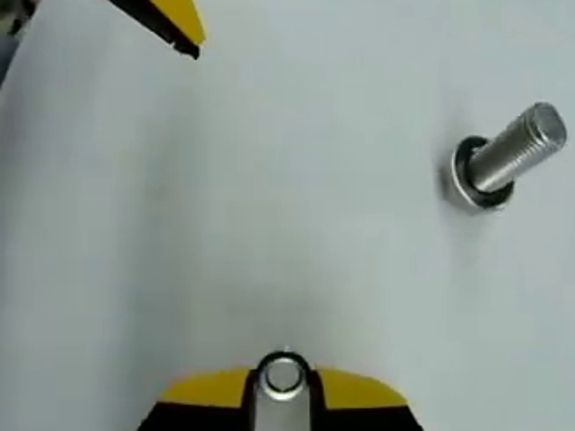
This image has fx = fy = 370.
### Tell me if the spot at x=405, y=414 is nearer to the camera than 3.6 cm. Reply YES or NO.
NO

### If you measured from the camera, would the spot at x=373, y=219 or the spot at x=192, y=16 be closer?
The spot at x=192, y=16

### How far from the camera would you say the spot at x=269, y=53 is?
Around 17.8 cm

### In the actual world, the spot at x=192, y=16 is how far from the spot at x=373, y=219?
Around 11.2 cm

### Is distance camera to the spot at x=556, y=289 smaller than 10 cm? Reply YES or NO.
NO

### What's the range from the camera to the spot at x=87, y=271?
Around 14.6 cm

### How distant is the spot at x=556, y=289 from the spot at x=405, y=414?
Around 13.9 cm

